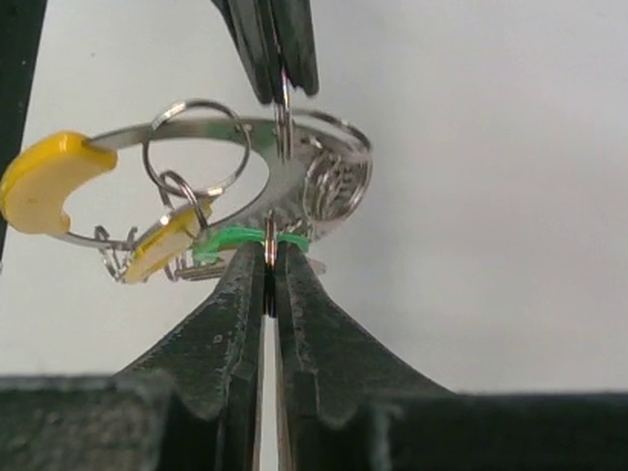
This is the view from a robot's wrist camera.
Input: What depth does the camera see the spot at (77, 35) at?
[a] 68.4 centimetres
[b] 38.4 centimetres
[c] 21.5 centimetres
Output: b
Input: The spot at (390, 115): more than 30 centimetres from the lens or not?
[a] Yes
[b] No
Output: a
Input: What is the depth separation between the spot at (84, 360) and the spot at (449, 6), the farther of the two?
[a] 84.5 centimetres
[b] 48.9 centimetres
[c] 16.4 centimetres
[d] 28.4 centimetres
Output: c
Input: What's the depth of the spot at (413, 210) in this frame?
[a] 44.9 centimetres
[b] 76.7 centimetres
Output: a
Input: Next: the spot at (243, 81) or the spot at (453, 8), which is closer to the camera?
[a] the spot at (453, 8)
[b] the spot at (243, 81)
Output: b
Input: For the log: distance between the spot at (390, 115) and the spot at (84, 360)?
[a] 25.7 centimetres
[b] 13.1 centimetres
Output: a
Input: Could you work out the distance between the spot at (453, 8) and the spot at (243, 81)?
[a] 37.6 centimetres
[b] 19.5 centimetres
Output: b
